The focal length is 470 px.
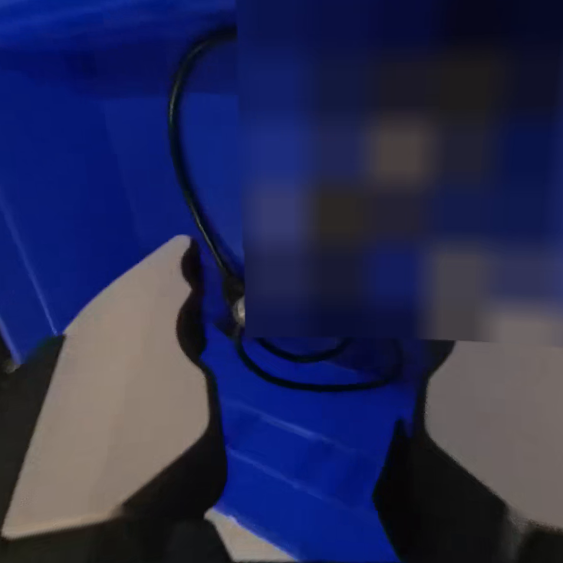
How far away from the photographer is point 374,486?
21.2 centimetres

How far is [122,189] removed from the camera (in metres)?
0.328

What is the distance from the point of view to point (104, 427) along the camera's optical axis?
7.5 centimetres

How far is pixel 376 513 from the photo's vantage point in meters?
0.201

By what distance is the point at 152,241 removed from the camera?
34.0cm

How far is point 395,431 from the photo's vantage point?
225 millimetres

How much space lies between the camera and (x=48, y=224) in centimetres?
29.7

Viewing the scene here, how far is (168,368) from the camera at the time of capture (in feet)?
0.279

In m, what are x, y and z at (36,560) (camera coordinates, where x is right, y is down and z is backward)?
(-0.029, 0.033, -0.059)

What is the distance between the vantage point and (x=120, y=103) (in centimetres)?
29.1
